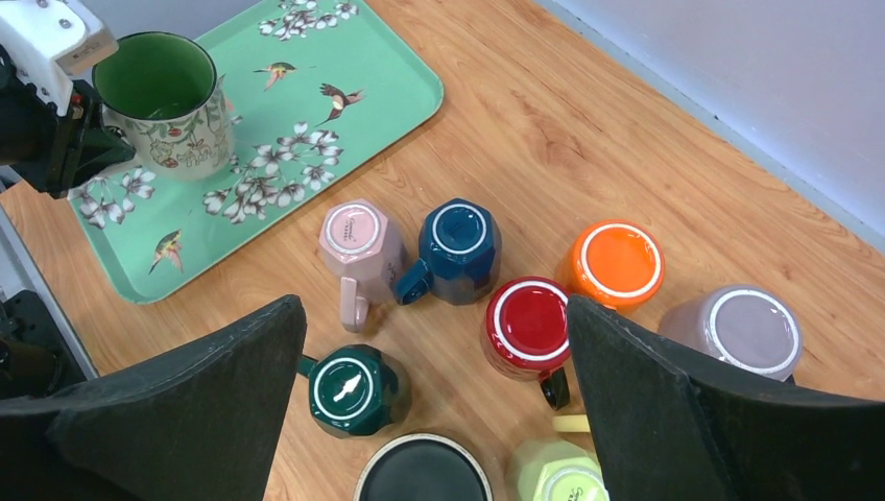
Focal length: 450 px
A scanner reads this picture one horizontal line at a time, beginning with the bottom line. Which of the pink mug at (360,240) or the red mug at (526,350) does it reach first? the red mug
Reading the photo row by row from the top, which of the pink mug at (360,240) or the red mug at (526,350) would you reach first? the pink mug
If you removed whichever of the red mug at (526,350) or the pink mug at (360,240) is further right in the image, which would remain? the pink mug
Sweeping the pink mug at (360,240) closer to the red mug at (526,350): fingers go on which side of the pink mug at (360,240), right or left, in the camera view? left
